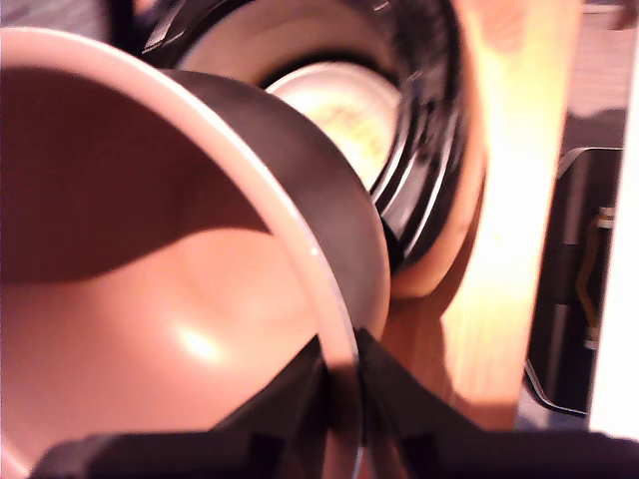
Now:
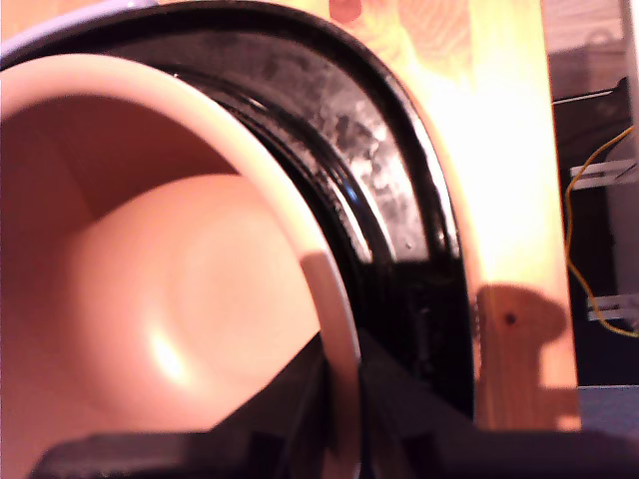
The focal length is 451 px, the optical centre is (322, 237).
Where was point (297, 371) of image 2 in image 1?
on the gripper
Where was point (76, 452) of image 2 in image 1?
on the gripper
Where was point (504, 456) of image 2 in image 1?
on the gripper
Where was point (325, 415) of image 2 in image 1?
on the gripper
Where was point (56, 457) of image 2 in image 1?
on the gripper
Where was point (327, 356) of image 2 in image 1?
on the gripper
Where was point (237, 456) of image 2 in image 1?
on the gripper
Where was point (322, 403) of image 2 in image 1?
on the gripper
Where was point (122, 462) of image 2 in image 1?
on the gripper
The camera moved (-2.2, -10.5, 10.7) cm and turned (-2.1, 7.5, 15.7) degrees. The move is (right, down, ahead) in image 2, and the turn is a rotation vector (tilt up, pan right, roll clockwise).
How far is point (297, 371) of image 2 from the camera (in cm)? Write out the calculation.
Match in image 1: it moves with the camera, so can't triangulate
Depth ≈ 10.3 cm
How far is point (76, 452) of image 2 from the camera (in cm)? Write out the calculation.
Match in image 1: it moves with the camera, so can't triangulate
Depth ≈ 5.8 cm
